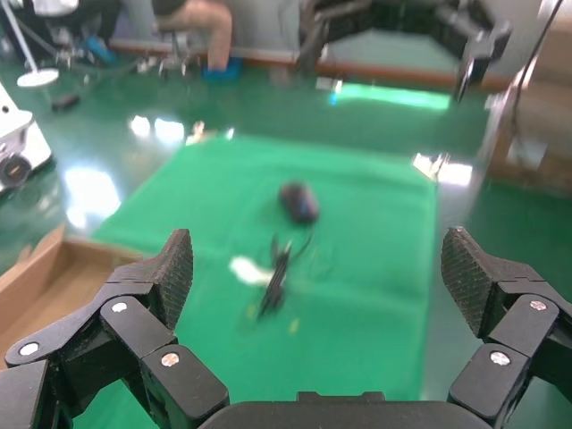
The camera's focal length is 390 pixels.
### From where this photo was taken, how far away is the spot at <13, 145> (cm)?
221.3 cm

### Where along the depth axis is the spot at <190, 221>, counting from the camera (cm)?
73.2 cm

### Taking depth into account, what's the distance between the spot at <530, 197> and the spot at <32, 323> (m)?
2.076 m

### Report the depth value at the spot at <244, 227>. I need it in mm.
711 mm

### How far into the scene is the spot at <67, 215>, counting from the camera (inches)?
81.2 in

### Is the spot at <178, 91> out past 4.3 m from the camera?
no

